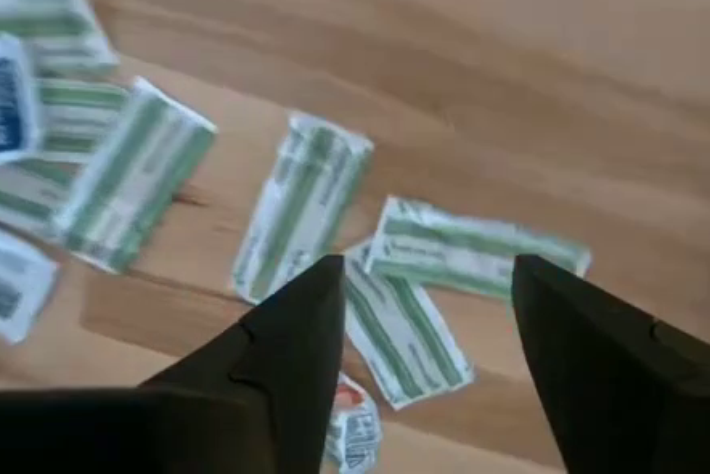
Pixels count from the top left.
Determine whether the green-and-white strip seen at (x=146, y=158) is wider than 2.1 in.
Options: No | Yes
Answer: No
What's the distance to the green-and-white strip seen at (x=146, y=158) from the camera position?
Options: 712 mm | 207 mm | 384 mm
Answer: 207 mm
